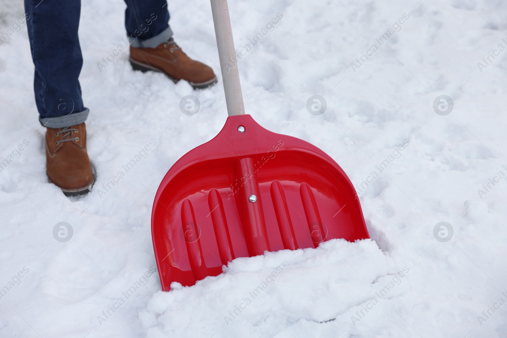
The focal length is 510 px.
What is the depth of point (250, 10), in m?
1.965
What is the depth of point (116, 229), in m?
1.220
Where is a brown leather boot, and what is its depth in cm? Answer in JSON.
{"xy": [172, 64], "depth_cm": 165.9}
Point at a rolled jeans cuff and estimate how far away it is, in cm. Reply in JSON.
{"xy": [65, 119], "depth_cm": 134.2}
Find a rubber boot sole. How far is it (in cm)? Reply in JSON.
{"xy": [150, 68], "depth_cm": 170.2}
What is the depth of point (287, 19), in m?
1.910
